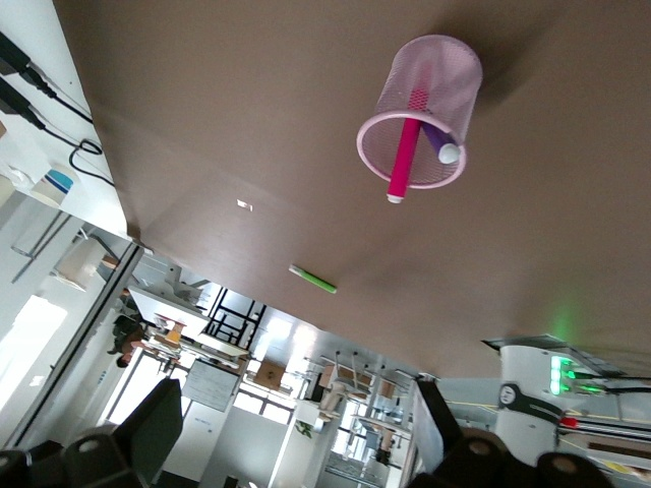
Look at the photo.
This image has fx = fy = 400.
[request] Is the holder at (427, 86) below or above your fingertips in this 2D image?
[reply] Above
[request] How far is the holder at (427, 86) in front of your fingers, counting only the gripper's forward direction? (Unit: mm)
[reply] Approx. 175 mm
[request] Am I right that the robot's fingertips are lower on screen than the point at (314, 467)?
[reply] No
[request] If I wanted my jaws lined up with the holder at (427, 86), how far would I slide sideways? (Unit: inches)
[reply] Right 3.7 in
